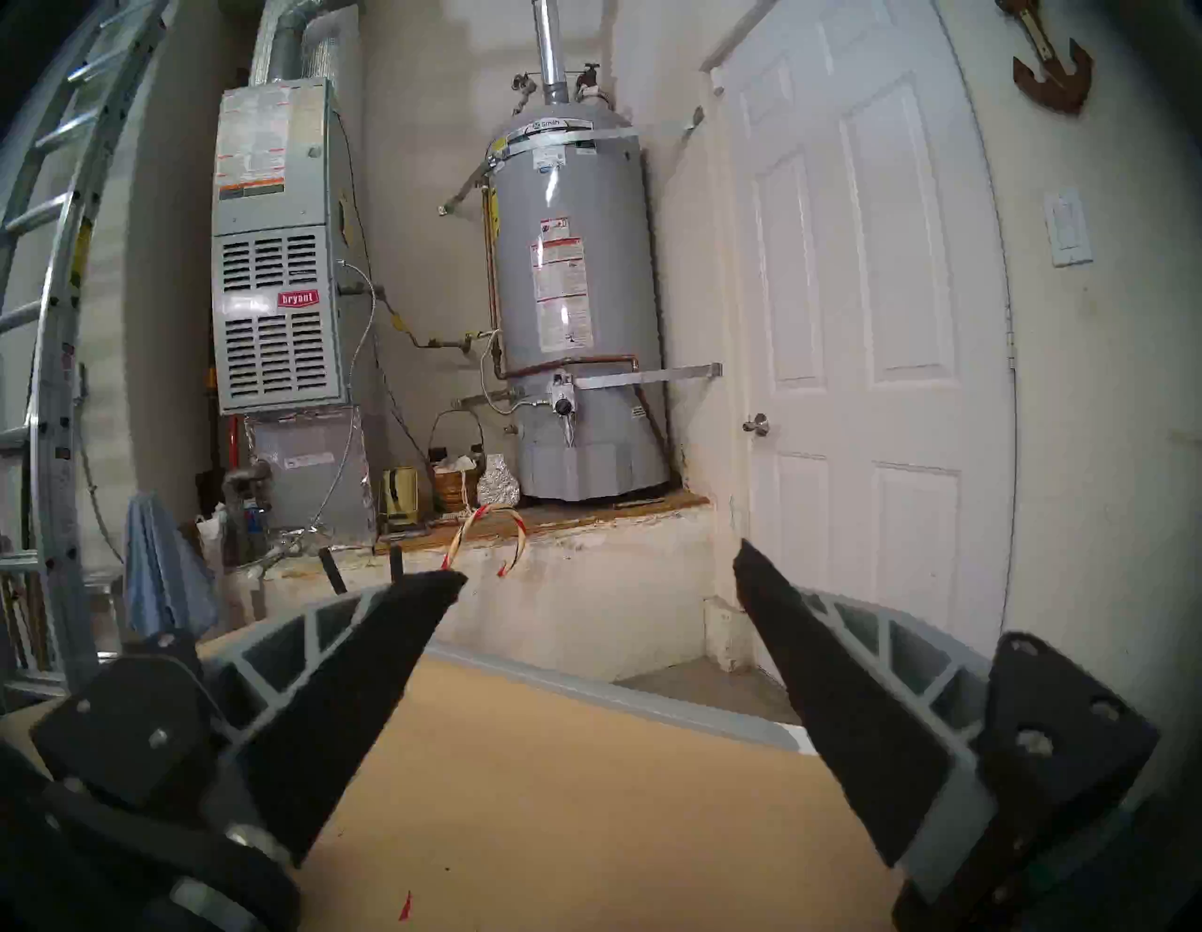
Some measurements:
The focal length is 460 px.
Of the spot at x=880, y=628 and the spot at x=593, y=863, the spot at x=593, y=863 is lower.
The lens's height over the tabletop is 221 mm.
